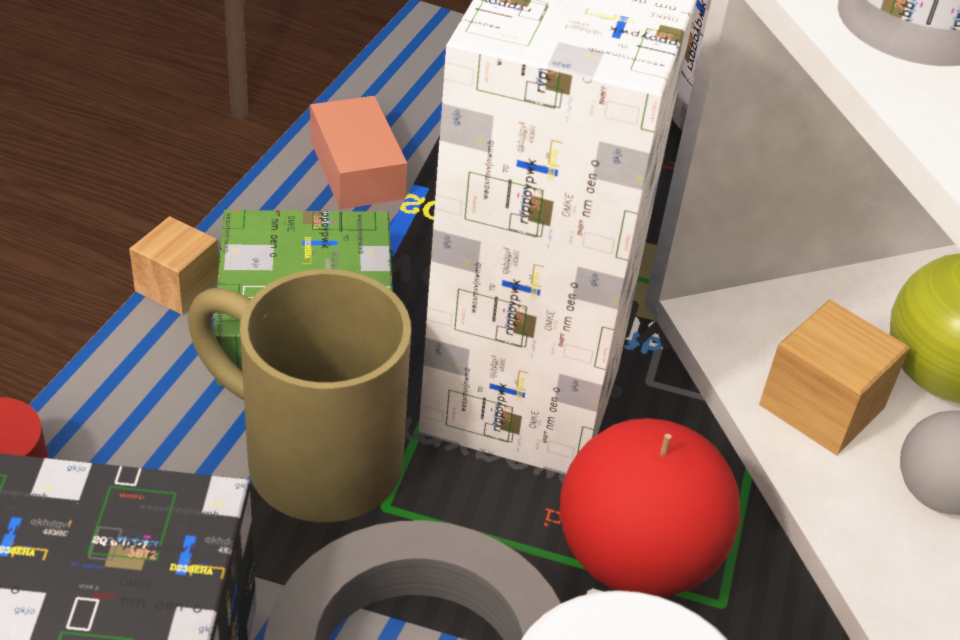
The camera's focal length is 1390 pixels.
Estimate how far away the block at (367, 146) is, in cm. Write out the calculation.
True size: about 4.0 cm
Edge pixels: (322, 166), (393, 136)
Size in pixels = sqrt((393 - 322)^2 + (166 - 136)^2) = 77 px
Depth = focal length * true size / size in pixels = 1390 * 4.0 / 77 = 72.2 cm
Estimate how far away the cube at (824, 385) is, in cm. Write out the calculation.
True size: about 5.5 cm
Edge pixels: (798, 430), (864, 320)
Size in pixels = sqrt((864 - 798)^2 + (430 - 320)^2) = 128 px
Depth = focal length * true size / size in pixels = 1390 * 5.5 / 128 = 59.7 cm
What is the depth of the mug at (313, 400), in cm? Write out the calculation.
True size: about 10.2 cm
Edge pixels: (290, 274), (336, 521)
Size in pixels = sqrt((336 - 290)^2 + (521 - 274)^2) = 251 px
Depth = focal length * true size / size in pixels = 1390 * 10.2 / 251 = 56.5 cm
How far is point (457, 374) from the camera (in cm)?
57.1
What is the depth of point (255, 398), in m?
0.53
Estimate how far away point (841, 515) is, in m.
0.57
